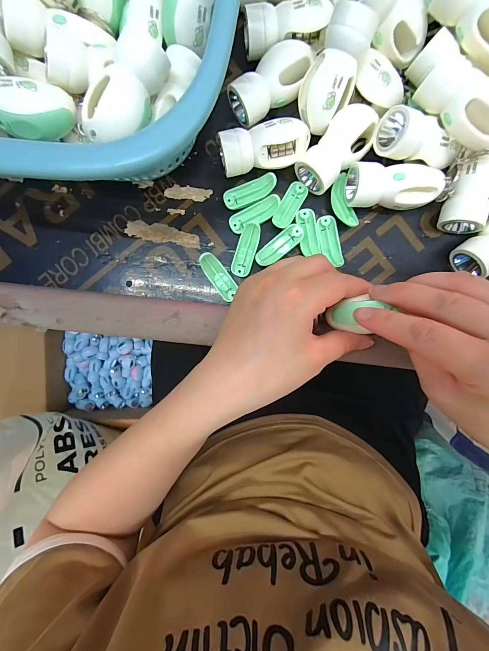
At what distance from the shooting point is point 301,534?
0.25 metres

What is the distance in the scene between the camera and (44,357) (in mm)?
773

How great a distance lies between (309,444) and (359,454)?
0.183 ft

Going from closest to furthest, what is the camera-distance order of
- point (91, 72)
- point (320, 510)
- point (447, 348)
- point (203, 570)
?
point (447, 348)
point (91, 72)
point (203, 570)
point (320, 510)

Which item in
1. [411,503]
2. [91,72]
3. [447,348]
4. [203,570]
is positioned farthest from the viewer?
[411,503]

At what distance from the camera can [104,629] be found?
0.18 m

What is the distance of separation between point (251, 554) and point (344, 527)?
0.09m

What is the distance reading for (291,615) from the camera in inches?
7.31

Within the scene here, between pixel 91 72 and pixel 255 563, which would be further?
pixel 255 563

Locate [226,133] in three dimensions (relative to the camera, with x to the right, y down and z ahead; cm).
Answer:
(-1.3, -13.4, 20.7)

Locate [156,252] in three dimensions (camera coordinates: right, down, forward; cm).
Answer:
(-7.0, -5.8, 23.7)

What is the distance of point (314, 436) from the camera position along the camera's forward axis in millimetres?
306

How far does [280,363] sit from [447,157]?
19.3 cm

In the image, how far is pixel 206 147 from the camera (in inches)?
9.22

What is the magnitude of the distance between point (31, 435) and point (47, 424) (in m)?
0.07

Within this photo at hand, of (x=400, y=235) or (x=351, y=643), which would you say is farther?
(x=400, y=235)

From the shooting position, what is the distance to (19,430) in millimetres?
493

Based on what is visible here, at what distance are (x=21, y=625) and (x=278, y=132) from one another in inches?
14.04

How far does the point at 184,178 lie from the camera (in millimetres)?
236

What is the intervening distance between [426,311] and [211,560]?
0.746 feet

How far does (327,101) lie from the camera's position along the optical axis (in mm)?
200

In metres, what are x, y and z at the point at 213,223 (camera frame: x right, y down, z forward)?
(-0.025, -0.082, 0.237)

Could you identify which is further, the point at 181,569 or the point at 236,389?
the point at 181,569
